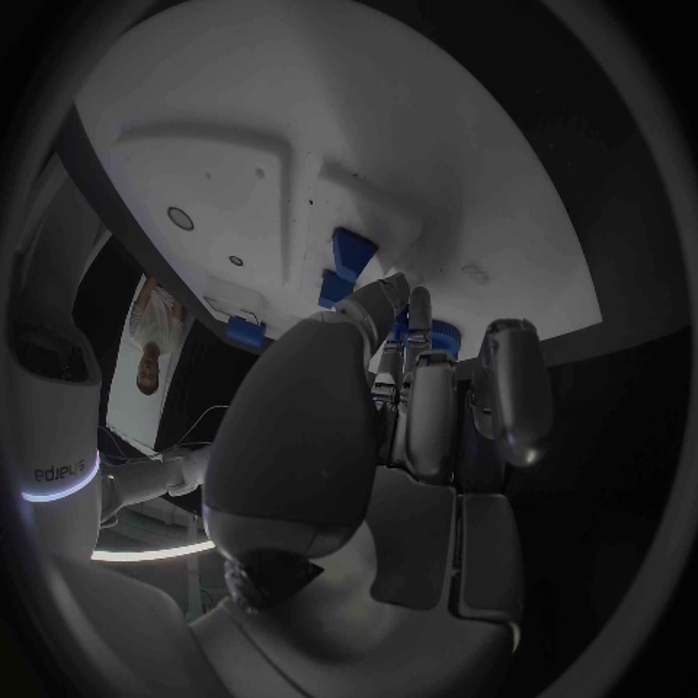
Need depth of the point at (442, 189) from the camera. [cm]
7 cm

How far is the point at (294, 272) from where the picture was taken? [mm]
153 mm

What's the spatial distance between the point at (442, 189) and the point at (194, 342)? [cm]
207 cm

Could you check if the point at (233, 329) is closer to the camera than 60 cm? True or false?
true

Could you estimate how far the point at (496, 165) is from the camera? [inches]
2 in

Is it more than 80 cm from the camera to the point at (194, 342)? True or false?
true

